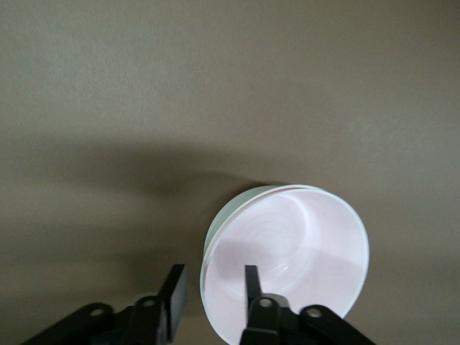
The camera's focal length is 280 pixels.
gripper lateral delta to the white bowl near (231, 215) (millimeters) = right: 10
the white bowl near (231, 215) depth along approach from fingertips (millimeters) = 18
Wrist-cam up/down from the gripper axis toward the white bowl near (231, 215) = up
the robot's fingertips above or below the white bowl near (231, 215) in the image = below
